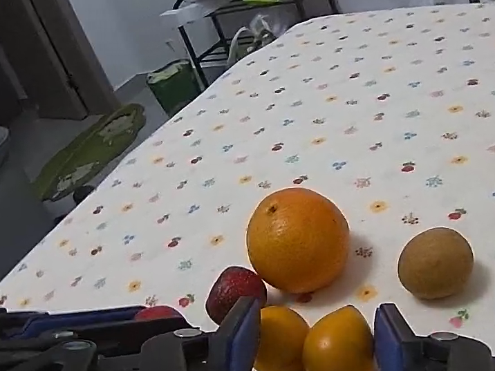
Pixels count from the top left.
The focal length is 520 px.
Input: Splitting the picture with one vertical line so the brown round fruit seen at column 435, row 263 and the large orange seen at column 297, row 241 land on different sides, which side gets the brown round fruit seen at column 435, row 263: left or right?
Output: Right
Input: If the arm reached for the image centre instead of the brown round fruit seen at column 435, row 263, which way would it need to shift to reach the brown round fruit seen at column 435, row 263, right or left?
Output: Right
